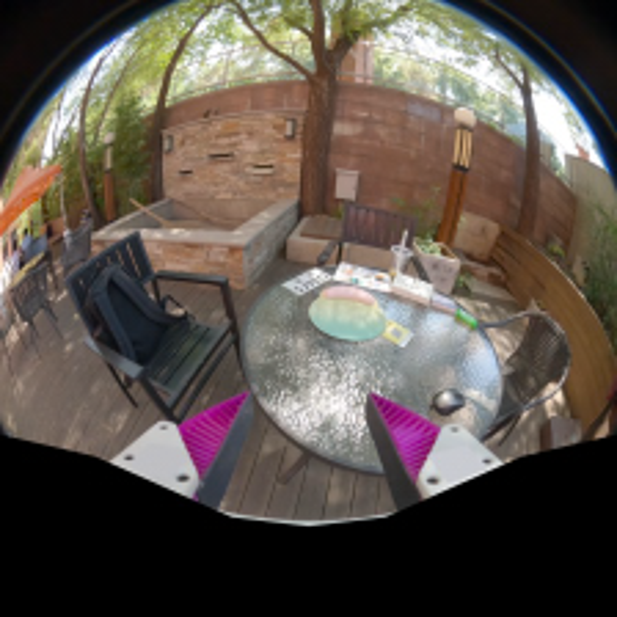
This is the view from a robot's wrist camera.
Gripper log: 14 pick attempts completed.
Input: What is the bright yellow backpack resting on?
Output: The backpack is not bright yellow but dark, and it is resting on a chair.
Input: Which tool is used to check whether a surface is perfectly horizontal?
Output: A spirit level
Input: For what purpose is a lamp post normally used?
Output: A lamp post is normally used to illuminate an outdoor area after dark.
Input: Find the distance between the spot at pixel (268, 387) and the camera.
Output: 1.6 ft.
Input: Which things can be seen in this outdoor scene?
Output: The scene contains a round table, several chairs, a backpack, papers, a cup with a straw, trees, a lamp post, walls and wooden decking.
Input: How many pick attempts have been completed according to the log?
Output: 14 pick attempts
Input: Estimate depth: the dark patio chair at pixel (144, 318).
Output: 2.9 ft.
